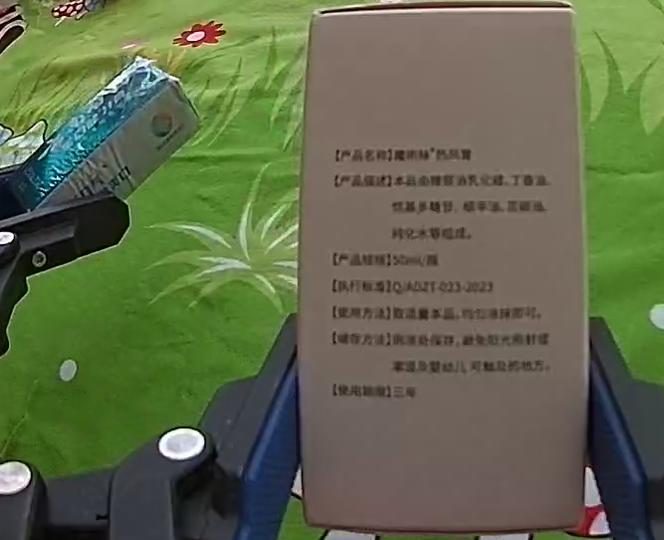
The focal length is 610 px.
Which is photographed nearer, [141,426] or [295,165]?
[141,426]

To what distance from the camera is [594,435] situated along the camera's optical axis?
0.303ft

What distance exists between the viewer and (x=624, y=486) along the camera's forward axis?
7.6 centimetres

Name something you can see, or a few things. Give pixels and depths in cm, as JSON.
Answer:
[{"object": "tall beige carton", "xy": [444, 256], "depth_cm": 10.0}]

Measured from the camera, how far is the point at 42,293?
272 mm

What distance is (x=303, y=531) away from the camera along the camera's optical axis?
0.178 metres

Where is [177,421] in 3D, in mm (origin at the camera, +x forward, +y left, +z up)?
(213, 57, -55)

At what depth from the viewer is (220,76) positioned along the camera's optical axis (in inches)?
12.80

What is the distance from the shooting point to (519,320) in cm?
9.6

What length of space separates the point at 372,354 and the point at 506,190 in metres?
0.035

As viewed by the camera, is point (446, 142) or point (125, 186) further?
point (125, 186)

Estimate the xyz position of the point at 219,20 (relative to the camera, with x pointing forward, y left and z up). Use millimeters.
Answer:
(369, 77, 157)

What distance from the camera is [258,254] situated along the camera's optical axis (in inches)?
9.62

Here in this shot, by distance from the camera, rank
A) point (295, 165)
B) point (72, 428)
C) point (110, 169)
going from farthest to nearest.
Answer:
point (295, 165)
point (72, 428)
point (110, 169)

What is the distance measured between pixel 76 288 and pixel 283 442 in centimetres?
20.4

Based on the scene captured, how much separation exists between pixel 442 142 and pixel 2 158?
34.0 cm

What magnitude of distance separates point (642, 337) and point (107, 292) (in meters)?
0.214

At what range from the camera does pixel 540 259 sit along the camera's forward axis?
0.317 ft
